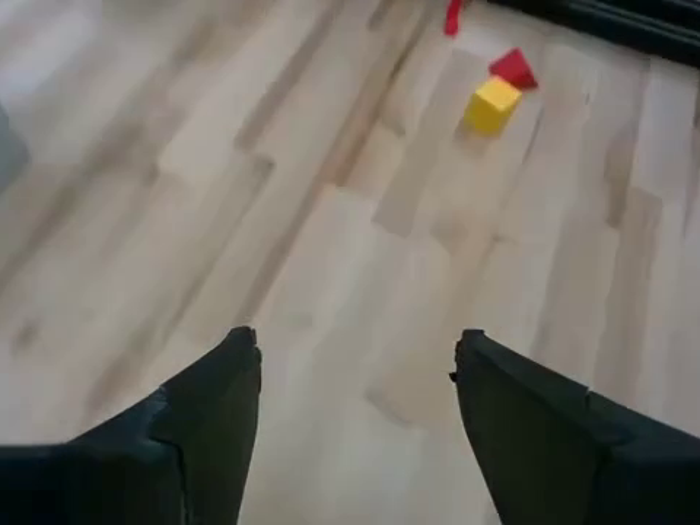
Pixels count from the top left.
distance from camera to the point at (426, 438) in millimeters? 291
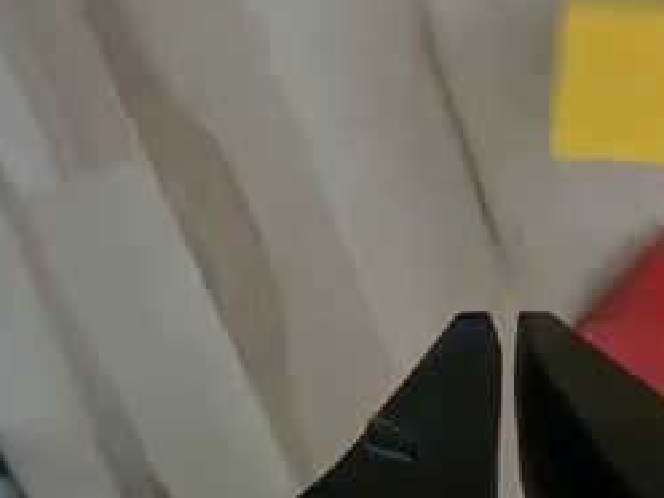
distance from camera to the point at (376, 167) in millimeters? 219
